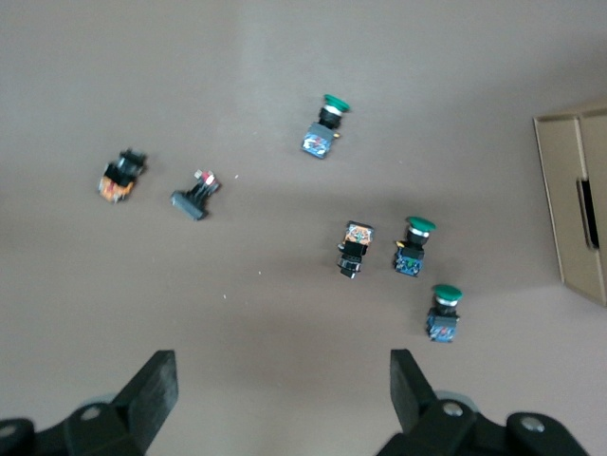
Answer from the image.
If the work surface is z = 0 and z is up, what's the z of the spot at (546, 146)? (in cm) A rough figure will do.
2

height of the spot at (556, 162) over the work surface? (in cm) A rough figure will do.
3

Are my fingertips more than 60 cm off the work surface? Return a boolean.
False.

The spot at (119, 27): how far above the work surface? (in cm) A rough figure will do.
0

